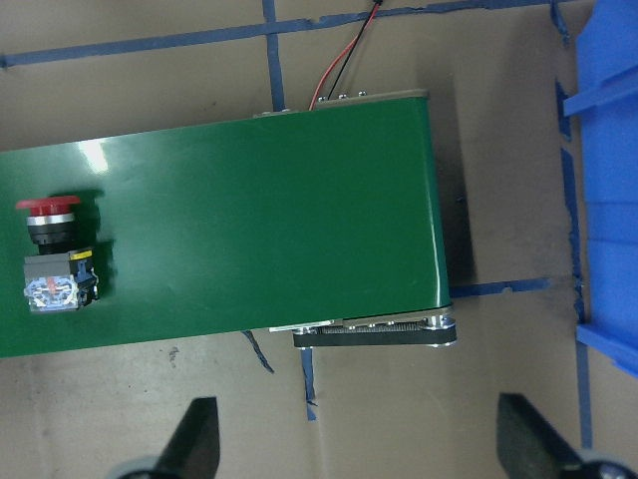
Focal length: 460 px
i need the depth for point (x=617, y=273)
Answer:
35.3 cm.
Looking at this photo, what's the depth of point (x=559, y=194)?
Answer:
39.6 cm.
So how far away from us is point (x=340, y=416) in this picture?
Answer:
41.4 cm.
